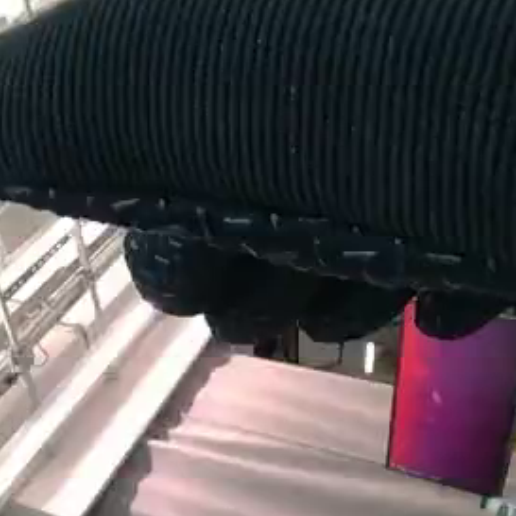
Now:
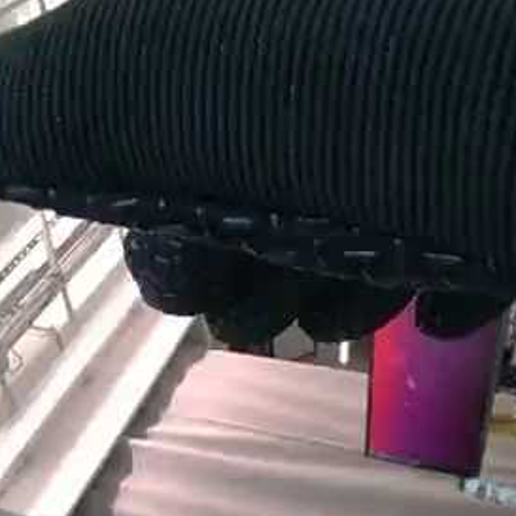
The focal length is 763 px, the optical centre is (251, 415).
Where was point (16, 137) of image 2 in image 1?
on the gripper
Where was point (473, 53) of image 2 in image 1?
on the gripper
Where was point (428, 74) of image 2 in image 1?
on the gripper
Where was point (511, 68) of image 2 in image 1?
on the gripper
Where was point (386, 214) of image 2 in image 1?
on the gripper
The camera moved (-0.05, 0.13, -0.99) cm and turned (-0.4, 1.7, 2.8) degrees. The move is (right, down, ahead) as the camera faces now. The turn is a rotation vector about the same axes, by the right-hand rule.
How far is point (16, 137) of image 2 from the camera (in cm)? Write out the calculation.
Same point in image 1: it moves with the camera, so can't triangulate
Depth by eye ≈ 7.7 cm
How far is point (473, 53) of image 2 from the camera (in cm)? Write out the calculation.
Same point in image 1: it moves with the camera, so can't triangulate
Depth by eye ≈ 6.0 cm
